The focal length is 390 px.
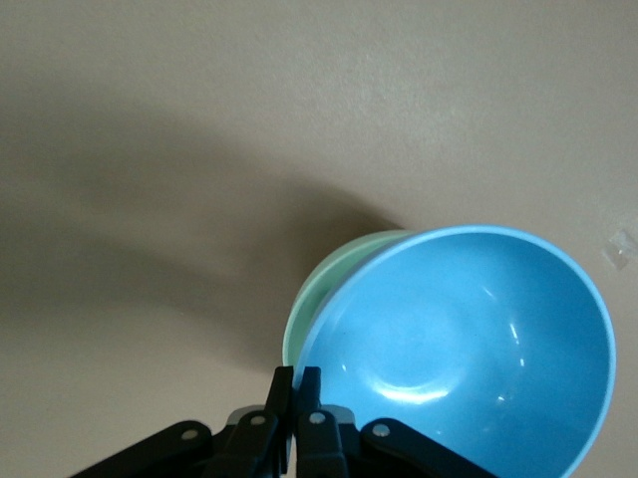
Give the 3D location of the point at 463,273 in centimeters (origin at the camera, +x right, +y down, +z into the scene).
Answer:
(6.0, 1.3, 16.5)

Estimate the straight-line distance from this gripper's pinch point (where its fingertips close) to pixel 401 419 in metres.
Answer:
0.05

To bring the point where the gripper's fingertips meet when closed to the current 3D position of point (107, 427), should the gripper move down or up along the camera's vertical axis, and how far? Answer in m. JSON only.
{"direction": "down", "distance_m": 0.068}

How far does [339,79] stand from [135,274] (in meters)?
0.17

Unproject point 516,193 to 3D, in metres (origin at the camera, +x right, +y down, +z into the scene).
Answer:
(0.129, -0.033, 0.255)

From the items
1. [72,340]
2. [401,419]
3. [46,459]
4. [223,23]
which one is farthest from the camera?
[46,459]

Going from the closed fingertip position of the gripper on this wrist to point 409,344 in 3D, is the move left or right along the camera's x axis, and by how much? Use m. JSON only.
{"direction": "right", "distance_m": 0.050}

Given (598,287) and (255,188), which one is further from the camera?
(598,287)

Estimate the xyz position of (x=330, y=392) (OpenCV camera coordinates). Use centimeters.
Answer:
(0.4, 6.7, 17.2)

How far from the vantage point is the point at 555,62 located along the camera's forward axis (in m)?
0.23

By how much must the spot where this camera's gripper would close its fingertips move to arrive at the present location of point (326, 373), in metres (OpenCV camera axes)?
(0.012, -0.004, 0.007)

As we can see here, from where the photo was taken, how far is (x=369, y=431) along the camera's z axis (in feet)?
0.36

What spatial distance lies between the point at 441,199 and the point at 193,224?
15.6 centimetres

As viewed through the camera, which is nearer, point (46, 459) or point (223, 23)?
point (223, 23)

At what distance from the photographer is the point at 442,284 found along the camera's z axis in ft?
0.55

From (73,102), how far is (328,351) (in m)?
0.18

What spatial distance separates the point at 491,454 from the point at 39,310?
0.860ft

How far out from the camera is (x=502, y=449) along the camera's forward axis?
0.17m

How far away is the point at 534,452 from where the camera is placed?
0.16m

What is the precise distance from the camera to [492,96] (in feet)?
0.76

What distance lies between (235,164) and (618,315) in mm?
309

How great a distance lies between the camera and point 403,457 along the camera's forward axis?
98 millimetres

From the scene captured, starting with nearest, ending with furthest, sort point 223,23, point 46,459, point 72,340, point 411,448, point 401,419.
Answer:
point 411,448 < point 401,419 < point 223,23 < point 72,340 < point 46,459

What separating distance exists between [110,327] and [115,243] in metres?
0.06

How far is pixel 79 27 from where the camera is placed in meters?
0.19

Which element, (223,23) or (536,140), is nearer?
(223,23)

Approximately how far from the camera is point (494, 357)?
17.5 centimetres
